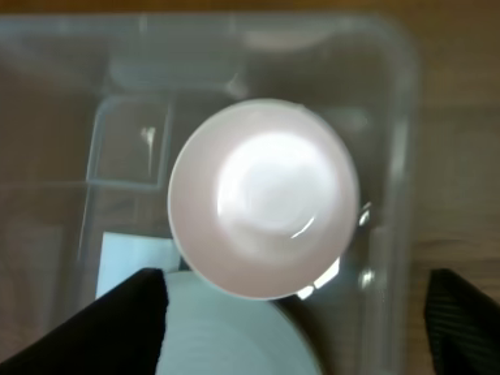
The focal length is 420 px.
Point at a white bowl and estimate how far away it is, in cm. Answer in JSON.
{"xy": [262, 186], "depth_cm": 27.7}
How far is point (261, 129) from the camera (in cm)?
27.4
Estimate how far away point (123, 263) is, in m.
0.35
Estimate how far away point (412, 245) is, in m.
0.30
